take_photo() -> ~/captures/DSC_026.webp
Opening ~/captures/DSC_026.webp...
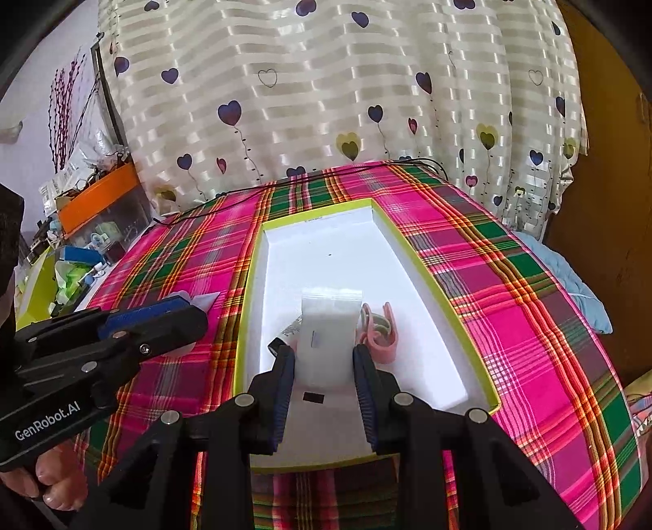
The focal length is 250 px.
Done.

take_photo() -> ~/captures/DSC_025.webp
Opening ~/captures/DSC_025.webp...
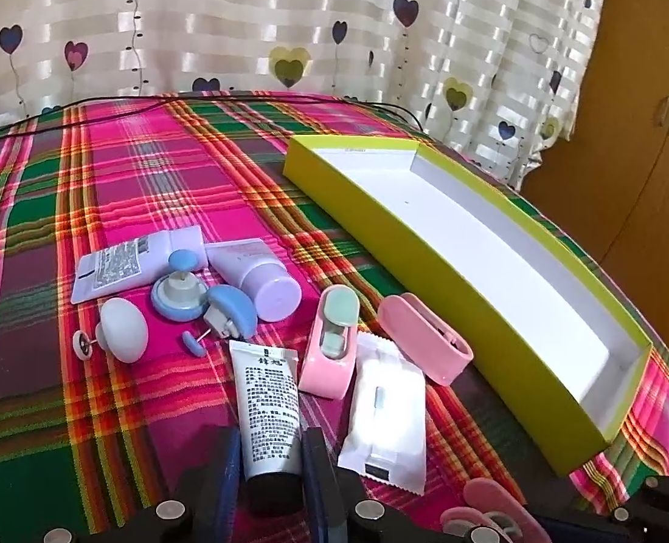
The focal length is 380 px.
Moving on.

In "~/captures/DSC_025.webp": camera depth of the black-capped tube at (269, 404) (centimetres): 12
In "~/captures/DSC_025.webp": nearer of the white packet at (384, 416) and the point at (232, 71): white packet at (384, 416)
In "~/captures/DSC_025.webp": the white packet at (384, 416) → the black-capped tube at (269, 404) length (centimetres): 5
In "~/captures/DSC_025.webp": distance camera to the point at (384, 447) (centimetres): 13
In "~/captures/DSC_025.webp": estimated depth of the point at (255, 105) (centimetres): 47
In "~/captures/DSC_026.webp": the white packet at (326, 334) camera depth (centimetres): 13
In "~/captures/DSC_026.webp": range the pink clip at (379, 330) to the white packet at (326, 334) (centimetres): 6
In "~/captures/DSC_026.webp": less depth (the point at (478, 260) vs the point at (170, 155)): point at (478, 260)
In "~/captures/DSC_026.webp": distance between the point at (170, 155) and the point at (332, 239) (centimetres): 55
